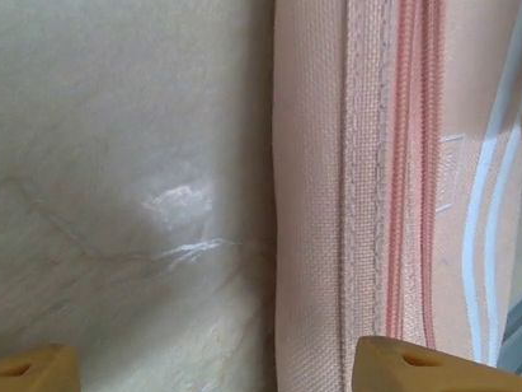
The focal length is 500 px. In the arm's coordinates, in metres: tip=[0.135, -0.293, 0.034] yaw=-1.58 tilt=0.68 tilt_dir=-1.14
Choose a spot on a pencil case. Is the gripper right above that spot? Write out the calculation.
Pencil case: at (352, 196)
Going straight down, the gripper lands at: (158, 322)
Offset right in the image ≈ 0.040 m
Offset up in the image ≈ 0.027 m
Image right, in the arm's axes = (cos(yaw), sin(yaw)) = (cos(-1.58), sin(-1.58)) = (-0.009, -1.000)
Image up, in the arm's axes = (-sin(yaw), cos(yaw)) = (1.000, -0.009)
Move = offset right × image right + offset up × image up = 0.040 × (-0.009, -1.000) + 0.027 × (1.000, -0.009) = (0.027, -0.040) m
Goal = tip + move = (0.135, -0.293) + (0.027, -0.040) = (0.162, -0.333) m
Distance to move = √(0.027² + (-0.040)²) = 0.048 m
Lined up (within 0.02 m)? 0.048 ≥ 0.02, so no
